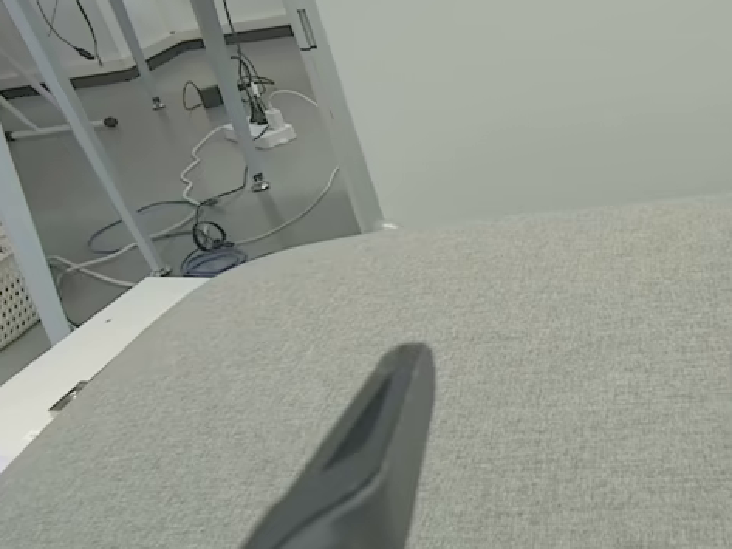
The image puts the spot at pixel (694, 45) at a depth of 0.60 metres.
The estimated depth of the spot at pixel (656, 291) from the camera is 0.33 metres.
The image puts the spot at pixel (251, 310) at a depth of 0.46 metres.
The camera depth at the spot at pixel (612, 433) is 0.26 metres.
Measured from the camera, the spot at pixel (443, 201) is 0.77 metres away.
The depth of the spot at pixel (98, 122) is 2.72 metres.
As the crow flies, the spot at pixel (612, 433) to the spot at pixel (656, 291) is 0.10 metres.
